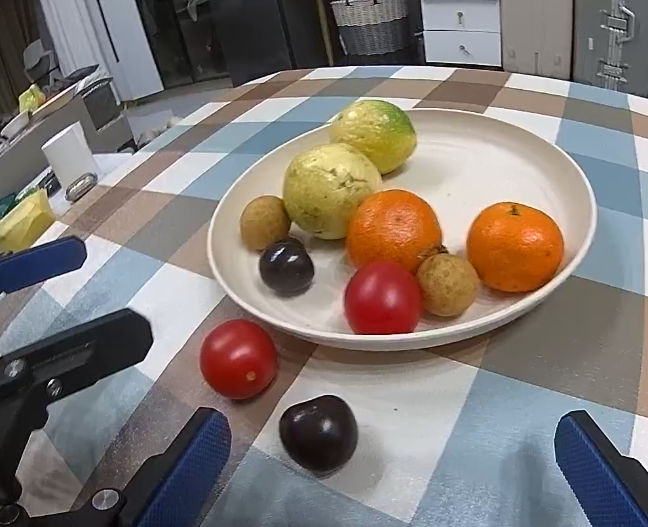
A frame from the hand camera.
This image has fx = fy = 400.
The surface at column 303, row 40 is at a depth of 83.2 in.
In this photo, of the surface at column 560, row 193 and the surface at column 57, row 312, the one closer to the camera is the surface at column 560, row 193.
Looking at the surface at column 377, row 140 and the surface at column 239, row 521, the one further back is the surface at column 377, row 140.
From the look of it, the surface at column 448, row 284 is 6.1 in from the camera.
The camera sees the surface at column 567, row 355 at a depth of 5.7 in.
